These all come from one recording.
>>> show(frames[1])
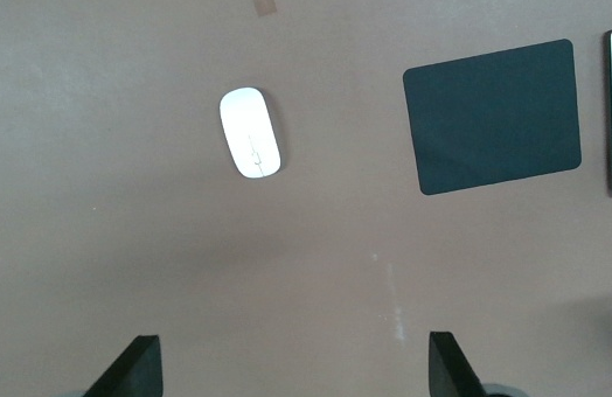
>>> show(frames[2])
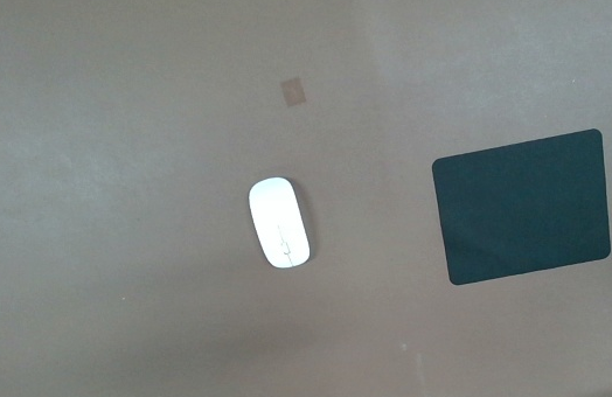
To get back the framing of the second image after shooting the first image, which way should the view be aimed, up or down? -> up
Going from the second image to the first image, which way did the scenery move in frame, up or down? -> up
